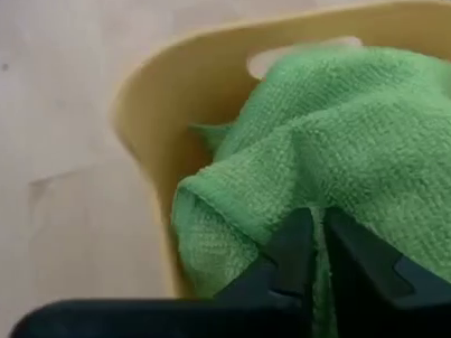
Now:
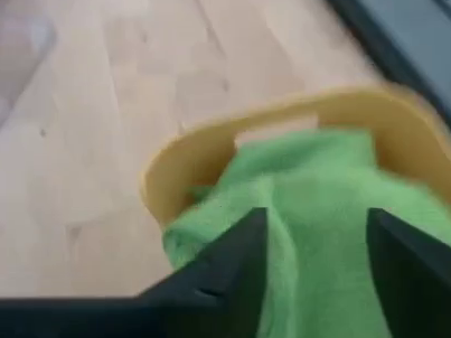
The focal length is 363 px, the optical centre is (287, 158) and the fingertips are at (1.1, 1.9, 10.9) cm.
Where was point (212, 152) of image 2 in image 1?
[219, 78]
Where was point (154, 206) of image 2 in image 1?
[133, 140]
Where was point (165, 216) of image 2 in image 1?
[151, 156]
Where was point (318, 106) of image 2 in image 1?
[368, 21]
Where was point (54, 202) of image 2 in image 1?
[14, 151]
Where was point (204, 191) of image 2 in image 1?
[217, 131]
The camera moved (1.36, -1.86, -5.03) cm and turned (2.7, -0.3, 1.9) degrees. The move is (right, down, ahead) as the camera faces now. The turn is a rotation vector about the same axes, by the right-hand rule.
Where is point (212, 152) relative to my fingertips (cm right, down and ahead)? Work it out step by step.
Match in image 1: (219, 78)
Lens distortion: small
Without the rotation = (219, 78) rotated by (-2.7, 0.3, -1.9) degrees = (219, 98)
Shift in y = 98 - 152 = -54 px
Pixels from centre = 98 - 158 = -60 px
Depth = (focal length * move down - pixels from centre * move ahead) / shift = (363 * (-1.86) - (-60) * (-5.03)) / (-54) = (-675.18 - 301.8) / (-54) = -976.98 / (-54) = 18.1 cm
Right of the camera = (x - centre x) * depth / focal length = (212 - 287) * 18.1 / 363 = -3.7 cm
Down from the camera = (y - centre y) * depth / focal length = (152 - 158) * 18.1 / 363 = -0.3 cm
Offset = (right, down, depth) - fingertips = (-3.7, -0.3, 18.1) - (1.1, 1.9, 10.9) = (-4.8, -2.2, 7.2) cm
Between the fingers? no
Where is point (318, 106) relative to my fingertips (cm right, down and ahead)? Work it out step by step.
Match in image 1: (368, 21)
Lens distortion: small
Without the rotation = (368, 21) rotated by (-2.7, 0.3, -1.9) degrees = (364, 37)
Shift in y = 37 - 106 = -69 px
Pixels from centre = 37 - 158 = -121 px
Depth = (focal length * move down - pixels from centre * move ahead) / shift = (363 * (-1.86) - (-121) * (-5.03)) / (-69) = (-675.18 - 608.63) / (-69) = -1283.81 / (-69) = 18.6 cm
Right of the camera = (x - centre x) * depth / focal length = (318 - 287) * 18.6 / 363 = 1.6 cm
Down from the camera = (y - centre y) * depth / focal length = (106 - 158) * 18.6 / 363 = -2.7 cm
Offset = (right, down, depth) - fingertips = (1.6, -2.7, 18.6) - (1.1, 1.9, 10.9) = (0.5, -4.6, 7.7) cm
Between the fingers? no
